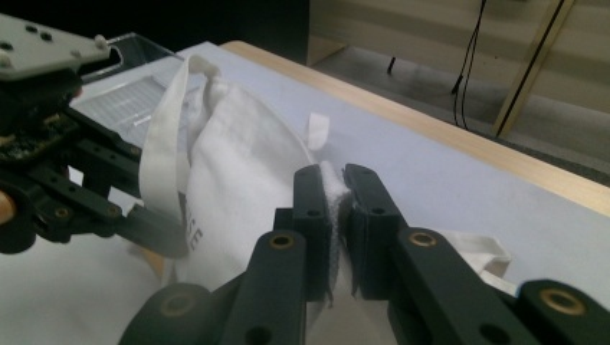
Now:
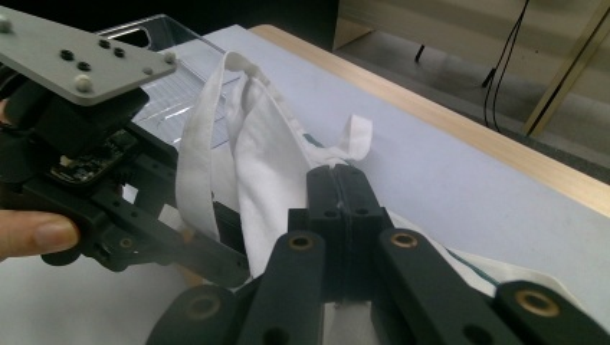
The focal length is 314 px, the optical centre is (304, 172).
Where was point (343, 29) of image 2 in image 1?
[316, 45]
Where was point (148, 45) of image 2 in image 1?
[120, 62]
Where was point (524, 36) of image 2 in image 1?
[483, 44]
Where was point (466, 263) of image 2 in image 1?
hidden
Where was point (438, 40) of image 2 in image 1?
[406, 52]
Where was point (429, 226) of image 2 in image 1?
hidden
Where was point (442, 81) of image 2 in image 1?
[414, 90]
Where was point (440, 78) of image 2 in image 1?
[412, 87]
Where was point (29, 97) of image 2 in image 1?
out of view
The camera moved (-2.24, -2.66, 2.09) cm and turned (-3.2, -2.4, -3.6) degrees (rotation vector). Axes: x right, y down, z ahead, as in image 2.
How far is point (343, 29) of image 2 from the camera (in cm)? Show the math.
Match in image 1: (316, 45)
Lens distortion: small
Without the rotation = (316, 45) rotated by (3.2, 2.4, 3.6) degrees = (338, 25)
Parallax in x = 338 - 343 = -5 px, too small to triangulate
Depth ≈ 187.0 cm
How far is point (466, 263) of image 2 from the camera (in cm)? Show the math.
Match in image 1: hidden, so can't triangulate
Depth ≈ 26.3 cm
